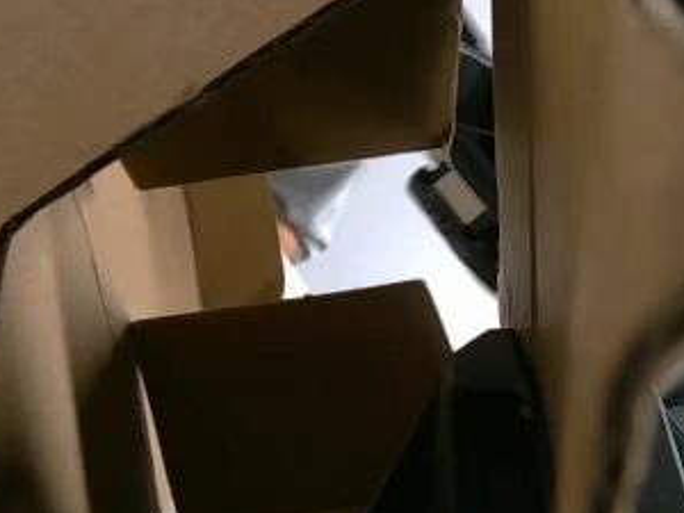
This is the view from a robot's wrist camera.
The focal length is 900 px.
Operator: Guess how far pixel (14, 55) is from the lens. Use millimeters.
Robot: around 59 millimetres
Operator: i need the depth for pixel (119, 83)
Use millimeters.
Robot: around 57 millimetres
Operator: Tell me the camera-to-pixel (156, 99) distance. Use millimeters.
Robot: around 57 millimetres
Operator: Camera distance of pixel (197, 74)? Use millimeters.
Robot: around 57 millimetres
